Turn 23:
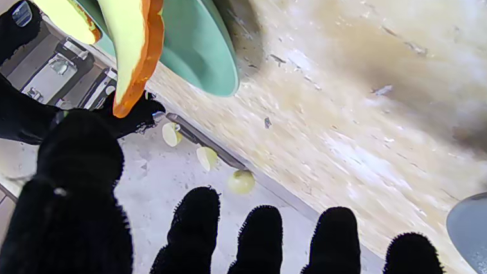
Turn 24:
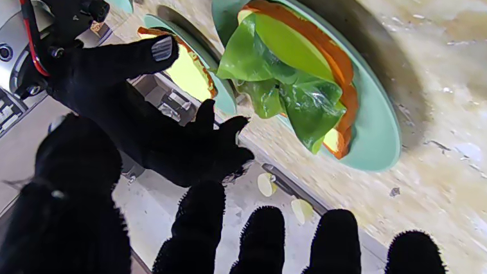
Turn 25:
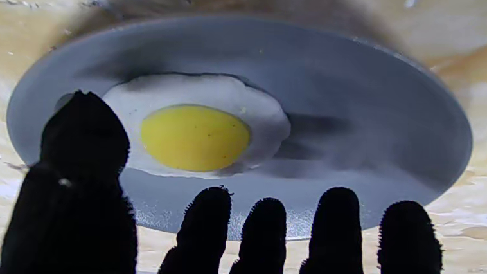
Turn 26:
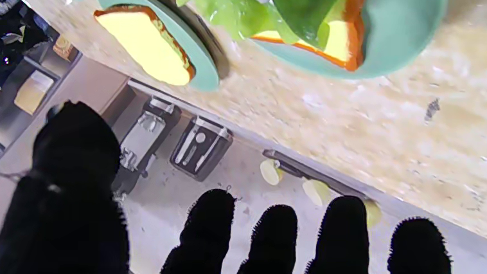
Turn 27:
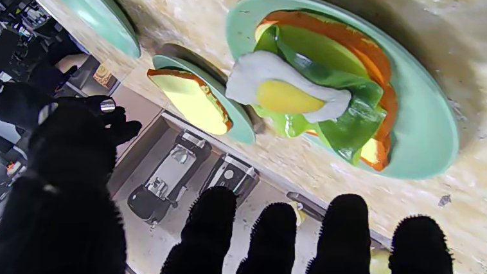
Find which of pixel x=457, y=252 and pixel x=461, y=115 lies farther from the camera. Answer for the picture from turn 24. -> pixel x=457, y=252
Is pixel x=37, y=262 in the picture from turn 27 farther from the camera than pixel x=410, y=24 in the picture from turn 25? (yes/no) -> no
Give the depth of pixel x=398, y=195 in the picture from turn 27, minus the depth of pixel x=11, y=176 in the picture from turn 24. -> -0.449 m
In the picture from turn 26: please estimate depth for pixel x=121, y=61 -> 0.709 m
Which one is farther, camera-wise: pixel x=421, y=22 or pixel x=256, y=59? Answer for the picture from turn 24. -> pixel x=256, y=59
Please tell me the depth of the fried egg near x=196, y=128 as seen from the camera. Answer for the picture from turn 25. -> 0.134 m
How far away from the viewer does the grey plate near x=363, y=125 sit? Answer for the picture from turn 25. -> 0.128 m
